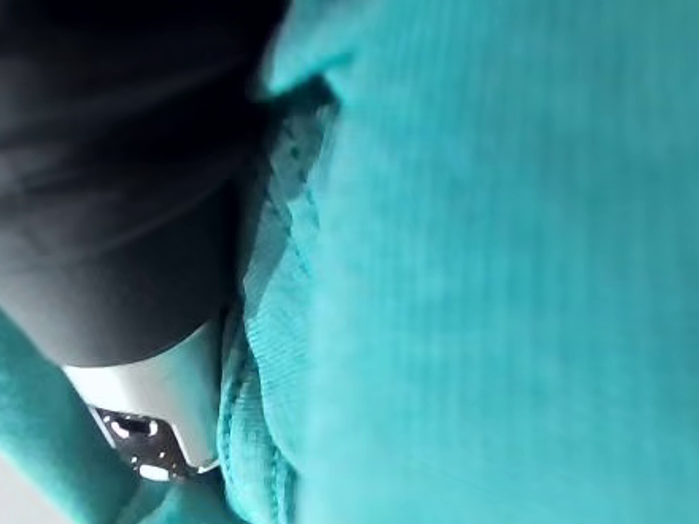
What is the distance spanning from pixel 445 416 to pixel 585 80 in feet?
0.192

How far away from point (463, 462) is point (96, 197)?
78 millimetres

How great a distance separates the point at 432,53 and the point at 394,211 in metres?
0.019

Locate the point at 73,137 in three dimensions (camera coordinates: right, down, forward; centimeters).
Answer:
(-3.9, -1.8, 6.3)

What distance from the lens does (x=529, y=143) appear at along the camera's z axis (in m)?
0.056

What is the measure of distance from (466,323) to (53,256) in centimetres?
6.4

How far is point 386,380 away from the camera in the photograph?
0.092 meters

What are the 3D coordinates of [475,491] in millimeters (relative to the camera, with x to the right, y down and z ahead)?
(22, 41, 92)

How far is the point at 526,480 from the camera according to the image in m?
0.089

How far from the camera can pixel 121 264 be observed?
0.077 m

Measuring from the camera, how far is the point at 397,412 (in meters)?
0.094

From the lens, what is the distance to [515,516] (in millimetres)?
90

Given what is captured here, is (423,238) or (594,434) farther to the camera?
(594,434)

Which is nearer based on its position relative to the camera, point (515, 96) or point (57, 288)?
point (515, 96)

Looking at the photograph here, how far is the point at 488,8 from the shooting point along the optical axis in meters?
0.055

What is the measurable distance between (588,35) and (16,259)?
3.34 inches

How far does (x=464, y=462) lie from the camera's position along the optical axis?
0.091 meters

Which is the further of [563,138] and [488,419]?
[488,419]

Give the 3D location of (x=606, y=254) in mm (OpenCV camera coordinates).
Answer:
(28, -1, 57)

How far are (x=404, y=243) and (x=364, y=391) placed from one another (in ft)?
0.141

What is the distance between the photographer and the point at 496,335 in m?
0.060
